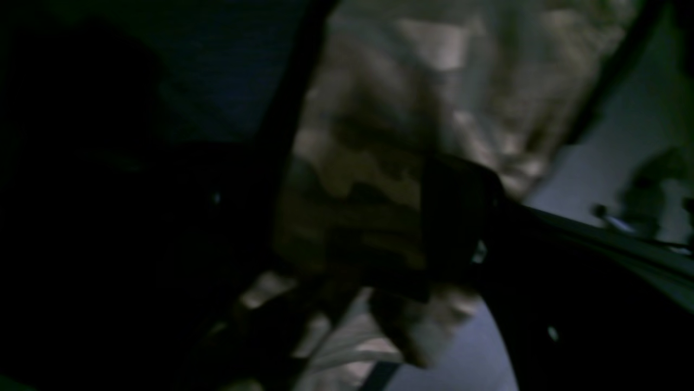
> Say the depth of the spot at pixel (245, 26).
That's 11.1 centimeters.
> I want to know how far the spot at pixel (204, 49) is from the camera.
10.9 centimeters or so.
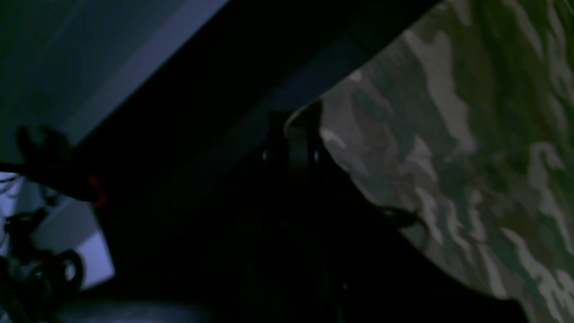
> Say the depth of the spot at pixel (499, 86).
That's 21.2 centimeters.
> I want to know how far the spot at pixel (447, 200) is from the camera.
22.3 centimeters or so.
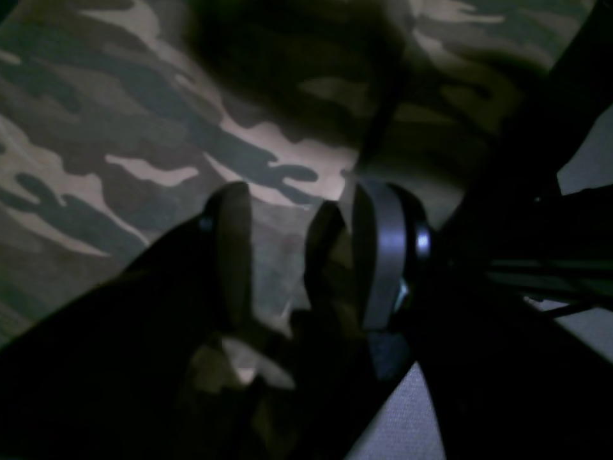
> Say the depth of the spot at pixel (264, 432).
That's 14.0 centimeters.
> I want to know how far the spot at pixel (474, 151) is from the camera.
15.2 centimeters or so.
